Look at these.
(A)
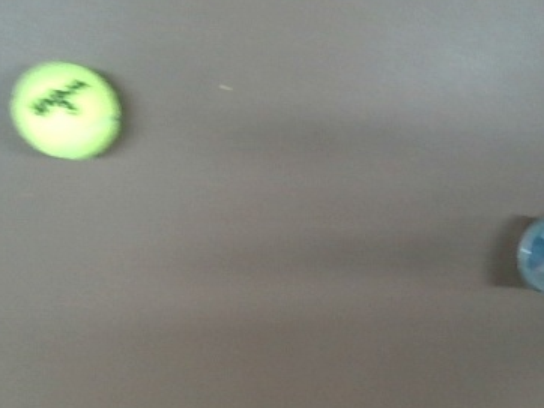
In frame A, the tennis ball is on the left.
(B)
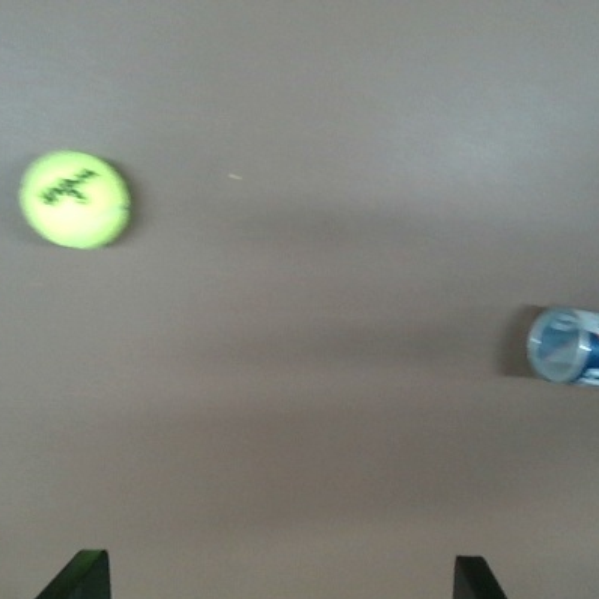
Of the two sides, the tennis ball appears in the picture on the left.
